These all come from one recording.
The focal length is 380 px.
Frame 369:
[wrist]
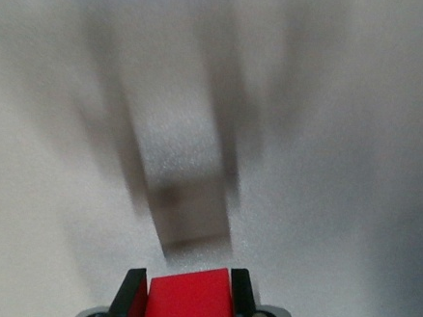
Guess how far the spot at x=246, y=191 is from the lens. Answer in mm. The distance from the camera to the spot at x=246, y=191 is 180 mm.
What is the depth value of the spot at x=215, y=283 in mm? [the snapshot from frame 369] In camera coordinates, the spot at x=215, y=283 has a depth of 157 mm.
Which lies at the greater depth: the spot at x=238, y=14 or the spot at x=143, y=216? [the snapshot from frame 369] Comparing the spot at x=143, y=216 and the spot at x=238, y=14, the more distant object is the spot at x=143, y=216.
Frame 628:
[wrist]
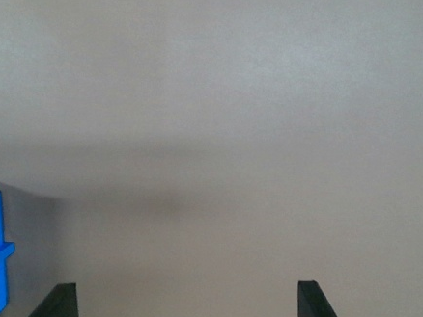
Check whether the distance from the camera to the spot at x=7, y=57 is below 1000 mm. Yes.
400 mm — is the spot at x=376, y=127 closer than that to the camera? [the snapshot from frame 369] Yes.
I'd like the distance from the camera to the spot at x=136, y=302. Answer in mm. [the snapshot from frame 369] The estimated depth of the spot at x=136, y=302 from the camera is 139 mm.
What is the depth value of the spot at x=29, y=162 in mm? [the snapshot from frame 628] The distance from the camera to the spot at x=29, y=162 is 659 mm.
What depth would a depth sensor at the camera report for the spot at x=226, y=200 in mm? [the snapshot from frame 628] The distance from the camera to the spot at x=226, y=200 is 657 mm.
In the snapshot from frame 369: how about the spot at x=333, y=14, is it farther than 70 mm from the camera Yes.
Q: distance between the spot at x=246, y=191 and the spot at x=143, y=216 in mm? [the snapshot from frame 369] The spot at x=246, y=191 and the spot at x=143, y=216 are 52 mm apart.
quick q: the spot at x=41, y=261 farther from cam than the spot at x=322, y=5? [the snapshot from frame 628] Yes.
